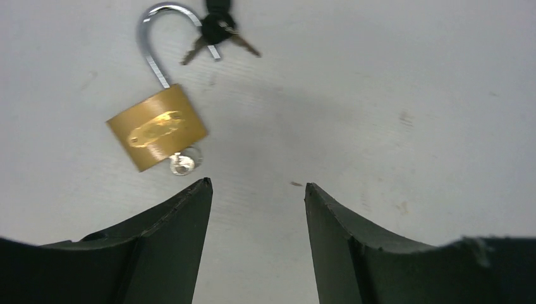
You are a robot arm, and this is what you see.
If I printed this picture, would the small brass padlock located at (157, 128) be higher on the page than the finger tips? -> yes
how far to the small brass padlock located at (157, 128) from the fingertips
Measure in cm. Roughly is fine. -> 12
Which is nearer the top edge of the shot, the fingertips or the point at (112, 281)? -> the fingertips
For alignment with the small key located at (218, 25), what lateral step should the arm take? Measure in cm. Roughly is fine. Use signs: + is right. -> -3
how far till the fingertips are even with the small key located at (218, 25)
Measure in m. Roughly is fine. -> 0.13
